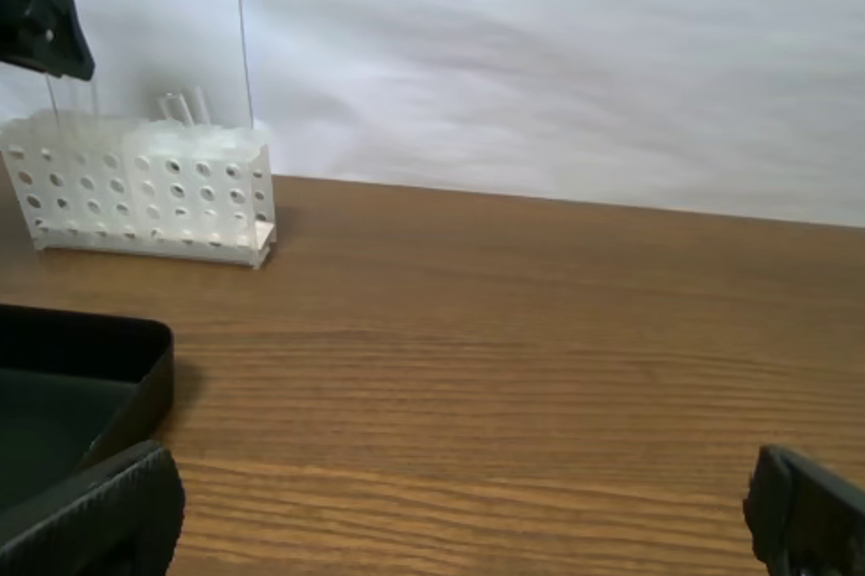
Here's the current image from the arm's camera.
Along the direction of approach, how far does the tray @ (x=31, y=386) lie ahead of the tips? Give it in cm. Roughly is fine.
Around 19 cm
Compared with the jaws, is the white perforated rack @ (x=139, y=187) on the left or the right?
Left
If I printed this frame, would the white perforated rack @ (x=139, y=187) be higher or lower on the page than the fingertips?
Higher
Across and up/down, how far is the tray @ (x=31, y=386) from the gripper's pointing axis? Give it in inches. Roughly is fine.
Left 10 in; down 5 in
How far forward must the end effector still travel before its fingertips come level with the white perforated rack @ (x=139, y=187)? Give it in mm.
Around 342 mm
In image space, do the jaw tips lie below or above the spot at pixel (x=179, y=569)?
Above
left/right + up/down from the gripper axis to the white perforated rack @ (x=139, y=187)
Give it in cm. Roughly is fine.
Left 25 cm; down 6 cm
